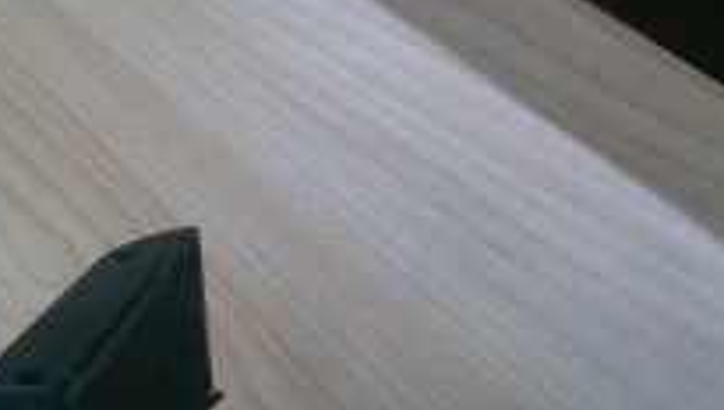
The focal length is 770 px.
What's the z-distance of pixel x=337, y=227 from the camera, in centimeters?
It's about 15 cm away.
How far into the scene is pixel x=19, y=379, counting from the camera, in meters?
0.07 m.
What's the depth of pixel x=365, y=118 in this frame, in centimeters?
It's 17 cm away.
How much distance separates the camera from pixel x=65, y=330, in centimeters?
Somewhere near 7 cm.
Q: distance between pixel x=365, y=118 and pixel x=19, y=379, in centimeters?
Roughly 11 cm in a straight line.
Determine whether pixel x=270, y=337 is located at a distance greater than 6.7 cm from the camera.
Yes
